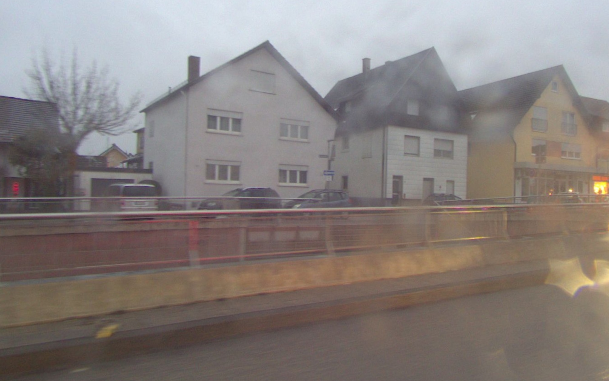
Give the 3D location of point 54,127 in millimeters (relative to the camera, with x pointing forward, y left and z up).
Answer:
(14147, 7897, 1933)

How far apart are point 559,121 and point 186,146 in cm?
3561

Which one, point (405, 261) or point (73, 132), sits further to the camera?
point (73, 132)

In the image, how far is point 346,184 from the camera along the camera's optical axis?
125 feet

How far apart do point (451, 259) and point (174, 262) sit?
8771 mm

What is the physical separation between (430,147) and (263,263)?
82.9 feet

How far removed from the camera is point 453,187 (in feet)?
122

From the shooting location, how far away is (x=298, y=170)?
2905 cm

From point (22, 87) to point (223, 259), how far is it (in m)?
7.66

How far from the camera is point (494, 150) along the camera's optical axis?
1569 inches

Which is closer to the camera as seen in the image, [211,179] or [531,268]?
[531,268]

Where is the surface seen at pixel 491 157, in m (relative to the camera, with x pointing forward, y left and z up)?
(40.24, -16.83, 2.80)

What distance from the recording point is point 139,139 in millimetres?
35897

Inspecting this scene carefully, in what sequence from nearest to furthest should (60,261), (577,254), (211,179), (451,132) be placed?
1. (577,254)
2. (60,261)
3. (211,179)
4. (451,132)

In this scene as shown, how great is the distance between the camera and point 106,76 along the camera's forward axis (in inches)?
540

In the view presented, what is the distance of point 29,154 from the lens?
26886mm

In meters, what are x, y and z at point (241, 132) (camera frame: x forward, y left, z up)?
(26.42, 3.74, 3.32)

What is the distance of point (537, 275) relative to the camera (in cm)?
745

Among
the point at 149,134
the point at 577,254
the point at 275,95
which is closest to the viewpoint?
the point at 577,254

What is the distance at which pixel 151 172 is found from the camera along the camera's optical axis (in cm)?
3041

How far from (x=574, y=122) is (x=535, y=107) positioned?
571 cm

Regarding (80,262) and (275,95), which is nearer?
(80,262)

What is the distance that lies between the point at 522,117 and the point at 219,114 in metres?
27.5
